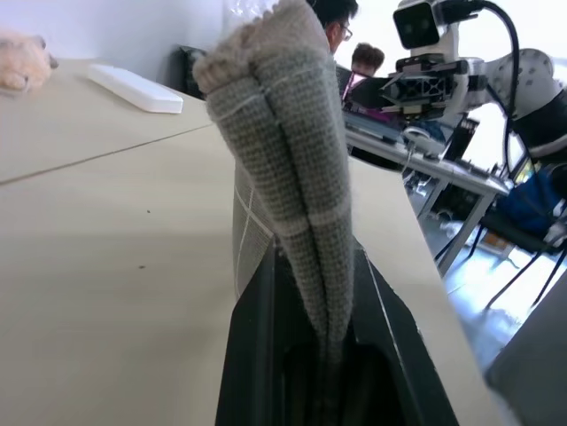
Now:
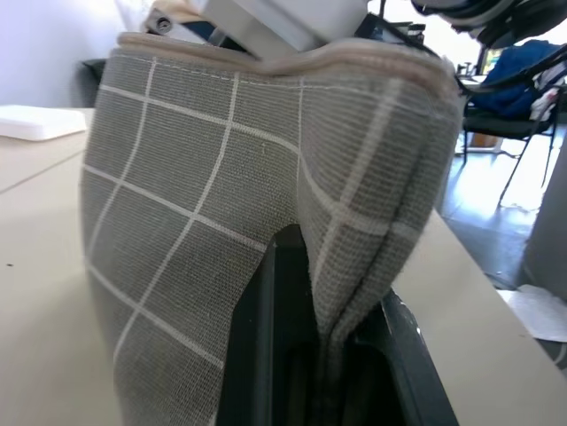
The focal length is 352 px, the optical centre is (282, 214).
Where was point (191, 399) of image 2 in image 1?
hidden
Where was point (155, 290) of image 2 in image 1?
hidden
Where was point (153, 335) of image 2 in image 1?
hidden
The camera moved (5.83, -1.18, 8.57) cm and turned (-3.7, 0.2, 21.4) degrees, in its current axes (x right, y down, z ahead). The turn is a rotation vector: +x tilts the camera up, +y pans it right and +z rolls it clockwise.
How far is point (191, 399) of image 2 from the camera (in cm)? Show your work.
Same point in image 1: hidden, so can't triangulate
Depth by eye ≈ 8.7 cm
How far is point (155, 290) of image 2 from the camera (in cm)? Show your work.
Same point in image 1: hidden, so can't triangulate
Depth by eye ≈ 10.6 cm
